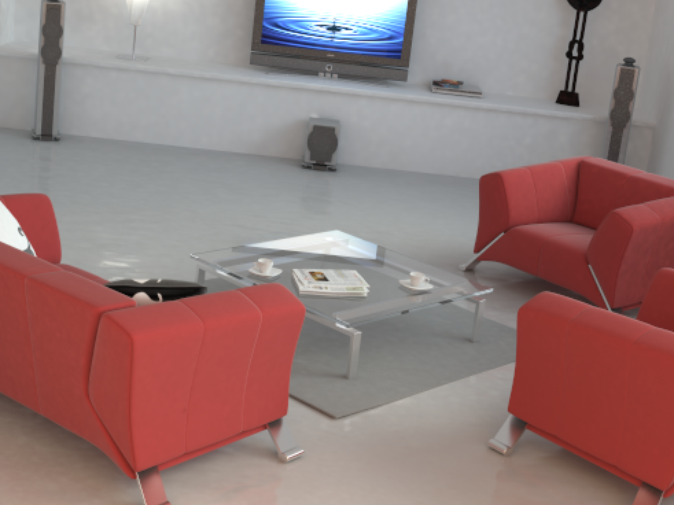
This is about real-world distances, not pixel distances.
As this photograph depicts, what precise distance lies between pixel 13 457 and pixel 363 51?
20.8 ft

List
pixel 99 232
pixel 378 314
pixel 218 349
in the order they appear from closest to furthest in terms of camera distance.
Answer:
pixel 218 349 < pixel 378 314 < pixel 99 232

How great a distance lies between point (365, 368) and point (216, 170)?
393 cm

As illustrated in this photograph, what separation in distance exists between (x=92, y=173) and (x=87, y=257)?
201 centimetres

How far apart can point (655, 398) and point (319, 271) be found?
2.10 meters

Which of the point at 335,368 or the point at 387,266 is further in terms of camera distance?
the point at 387,266

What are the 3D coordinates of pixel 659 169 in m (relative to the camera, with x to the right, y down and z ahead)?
(2.63, -0.68, 9.88)

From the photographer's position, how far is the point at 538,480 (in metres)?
4.97

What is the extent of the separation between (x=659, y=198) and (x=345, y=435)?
9.94 ft

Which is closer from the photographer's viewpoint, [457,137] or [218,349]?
[218,349]

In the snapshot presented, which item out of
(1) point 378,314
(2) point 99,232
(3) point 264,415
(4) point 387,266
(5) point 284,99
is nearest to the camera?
(3) point 264,415

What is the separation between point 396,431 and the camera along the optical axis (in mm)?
5267

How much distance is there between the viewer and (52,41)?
9568 millimetres

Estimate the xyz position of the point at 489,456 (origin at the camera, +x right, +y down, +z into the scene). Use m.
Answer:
(0.64, 0.85, 5.14)

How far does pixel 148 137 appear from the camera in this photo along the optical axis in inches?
399

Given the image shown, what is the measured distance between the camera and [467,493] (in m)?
4.80

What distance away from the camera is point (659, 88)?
33.1ft

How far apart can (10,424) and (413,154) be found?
5.83 metres

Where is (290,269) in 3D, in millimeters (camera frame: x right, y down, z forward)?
(-241, 87, 6307)

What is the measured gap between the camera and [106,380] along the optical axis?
14.1 feet

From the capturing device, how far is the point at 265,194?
29.3 ft

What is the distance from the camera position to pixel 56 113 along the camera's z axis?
977cm

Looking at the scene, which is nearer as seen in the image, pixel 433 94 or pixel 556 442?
pixel 556 442
